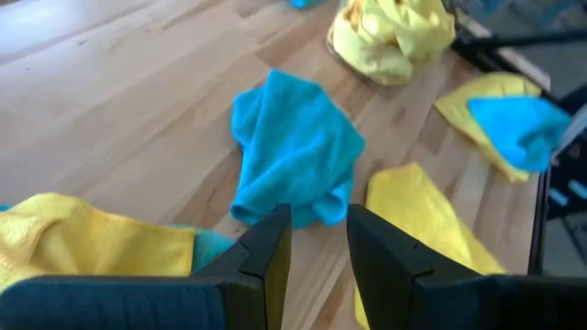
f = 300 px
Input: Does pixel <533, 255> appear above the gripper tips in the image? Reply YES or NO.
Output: NO
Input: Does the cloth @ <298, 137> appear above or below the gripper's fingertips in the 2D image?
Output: above
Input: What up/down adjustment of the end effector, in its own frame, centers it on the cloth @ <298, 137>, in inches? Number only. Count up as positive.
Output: -1.0
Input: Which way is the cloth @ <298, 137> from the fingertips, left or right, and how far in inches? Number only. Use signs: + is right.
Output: -0.3
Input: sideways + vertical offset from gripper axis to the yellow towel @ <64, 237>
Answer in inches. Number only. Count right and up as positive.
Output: -6.4, -2.1
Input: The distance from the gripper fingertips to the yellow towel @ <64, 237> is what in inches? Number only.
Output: 7.2
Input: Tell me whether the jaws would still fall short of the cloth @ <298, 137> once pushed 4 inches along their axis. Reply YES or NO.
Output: YES
